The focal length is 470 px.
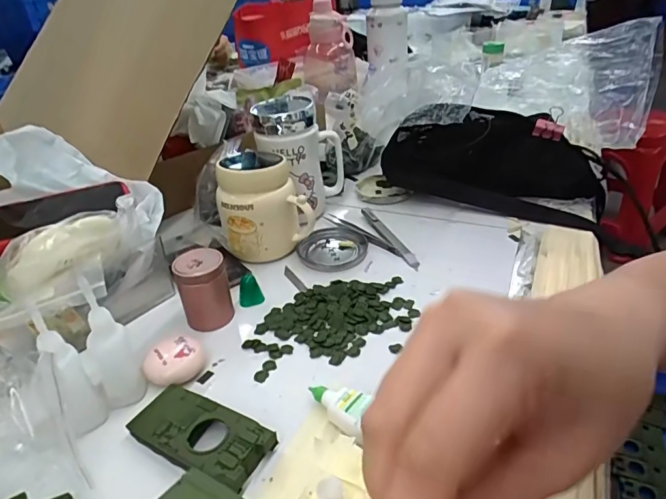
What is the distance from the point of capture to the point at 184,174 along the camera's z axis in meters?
0.636

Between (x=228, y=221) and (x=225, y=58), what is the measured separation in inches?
44.97

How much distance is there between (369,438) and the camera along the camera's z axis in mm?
148

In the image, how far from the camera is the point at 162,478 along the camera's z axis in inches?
12.45

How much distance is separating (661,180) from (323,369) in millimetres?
1899

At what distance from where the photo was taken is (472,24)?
69.89 inches

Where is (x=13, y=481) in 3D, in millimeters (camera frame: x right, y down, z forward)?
(-219, 159, 321)

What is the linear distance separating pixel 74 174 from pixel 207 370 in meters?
0.281

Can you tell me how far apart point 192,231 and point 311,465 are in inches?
14.96

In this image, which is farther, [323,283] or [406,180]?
[406,180]

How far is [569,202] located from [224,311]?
0.439 meters

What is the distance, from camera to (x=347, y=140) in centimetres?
69.2

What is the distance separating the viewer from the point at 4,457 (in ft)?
1.082

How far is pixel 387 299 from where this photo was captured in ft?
1.498

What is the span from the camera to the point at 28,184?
0.489 m

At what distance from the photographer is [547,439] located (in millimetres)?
146

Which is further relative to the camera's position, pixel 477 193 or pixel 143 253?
pixel 477 193

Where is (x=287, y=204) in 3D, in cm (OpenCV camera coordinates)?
(-4.9, -4.9, 50.3)

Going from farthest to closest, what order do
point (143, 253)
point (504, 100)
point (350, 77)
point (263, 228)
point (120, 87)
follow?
1. point (350, 77)
2. point (504, 100)
3. point (120, 87)
4. point (263, 228)
5. point (143, 253)

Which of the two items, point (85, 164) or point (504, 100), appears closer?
point (85, 164)

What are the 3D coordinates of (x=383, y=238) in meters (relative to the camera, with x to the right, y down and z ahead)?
(0.058, -0.012, 0.545)

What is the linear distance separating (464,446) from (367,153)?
0.613 metres

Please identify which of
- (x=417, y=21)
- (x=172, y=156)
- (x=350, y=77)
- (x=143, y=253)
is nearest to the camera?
(x=143, y=253)
